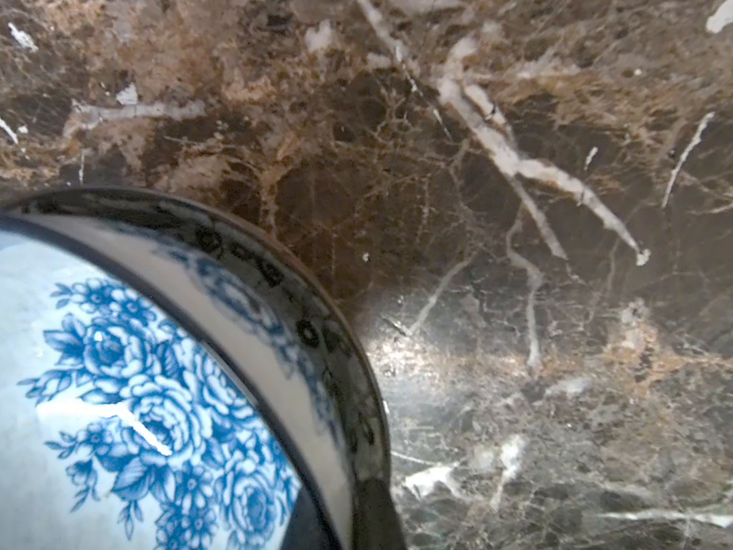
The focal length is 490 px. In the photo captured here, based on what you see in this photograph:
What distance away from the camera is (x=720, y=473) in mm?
177

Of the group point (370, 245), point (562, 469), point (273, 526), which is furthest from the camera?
point (562, 469)

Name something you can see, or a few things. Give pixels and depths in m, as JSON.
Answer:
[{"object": "blue floral bowl", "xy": [59, 440], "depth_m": 0.135}]

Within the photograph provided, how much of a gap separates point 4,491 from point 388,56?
15.0 centimetres

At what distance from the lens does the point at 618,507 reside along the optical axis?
182 mm

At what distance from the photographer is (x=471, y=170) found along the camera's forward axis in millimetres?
150

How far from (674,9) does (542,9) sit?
3.6 centimetres

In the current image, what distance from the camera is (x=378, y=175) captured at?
0.495ft

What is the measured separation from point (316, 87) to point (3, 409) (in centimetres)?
11.7

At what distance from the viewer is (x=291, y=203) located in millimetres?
154

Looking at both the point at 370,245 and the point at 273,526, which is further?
the point at 370,245

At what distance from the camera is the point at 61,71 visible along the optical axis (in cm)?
14.4

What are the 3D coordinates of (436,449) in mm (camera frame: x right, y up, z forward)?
(24, -55, 178)

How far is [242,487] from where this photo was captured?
0.14 meters

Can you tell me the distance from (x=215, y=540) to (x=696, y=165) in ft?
0.56

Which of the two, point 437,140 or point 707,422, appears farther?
point 707,422

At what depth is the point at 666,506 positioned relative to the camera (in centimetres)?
18.1

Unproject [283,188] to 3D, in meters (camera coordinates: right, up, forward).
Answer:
(-0.027, 0.026, 0.153)
